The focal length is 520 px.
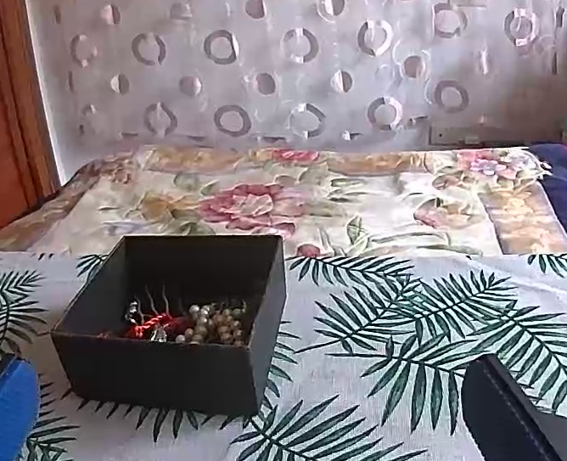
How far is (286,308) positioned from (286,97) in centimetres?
185.6

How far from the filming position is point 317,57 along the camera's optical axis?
2059 mm

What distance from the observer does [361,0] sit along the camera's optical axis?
1931mm

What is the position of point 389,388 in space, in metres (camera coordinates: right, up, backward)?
(0.067, -0.099, -0.313)

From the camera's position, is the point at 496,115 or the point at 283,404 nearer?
the point at 283,404

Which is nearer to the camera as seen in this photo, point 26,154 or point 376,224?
point 376,224

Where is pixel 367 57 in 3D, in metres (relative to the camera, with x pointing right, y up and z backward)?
(0.350, 0.702, -2.034)

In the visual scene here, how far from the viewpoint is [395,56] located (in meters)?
2.018

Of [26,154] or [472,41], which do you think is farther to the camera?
[472,41]

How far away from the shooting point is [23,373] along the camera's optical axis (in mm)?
101

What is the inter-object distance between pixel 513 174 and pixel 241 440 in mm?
1217

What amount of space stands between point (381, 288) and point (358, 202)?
837 mm

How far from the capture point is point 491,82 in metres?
1.984

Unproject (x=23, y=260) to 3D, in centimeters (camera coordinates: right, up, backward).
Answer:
(-27.3, -3.3, -50.3)

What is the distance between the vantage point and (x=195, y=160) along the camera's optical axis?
1.528 meters

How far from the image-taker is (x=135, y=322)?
1.262ft

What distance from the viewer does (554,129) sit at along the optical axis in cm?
202.2

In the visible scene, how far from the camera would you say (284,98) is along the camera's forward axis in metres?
2.152

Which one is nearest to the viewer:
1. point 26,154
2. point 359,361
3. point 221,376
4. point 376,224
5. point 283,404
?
point 221,376

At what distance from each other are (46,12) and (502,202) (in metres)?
2.057

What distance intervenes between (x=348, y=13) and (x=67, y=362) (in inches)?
77.03

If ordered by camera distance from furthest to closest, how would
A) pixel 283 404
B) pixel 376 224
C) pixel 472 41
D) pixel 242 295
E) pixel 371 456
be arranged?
1. pixel 472 41
2. pixel 376 224
3. pixel 242 295
4. pixel 283 404
5. pixel 371 456

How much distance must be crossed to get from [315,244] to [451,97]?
4.342 ft
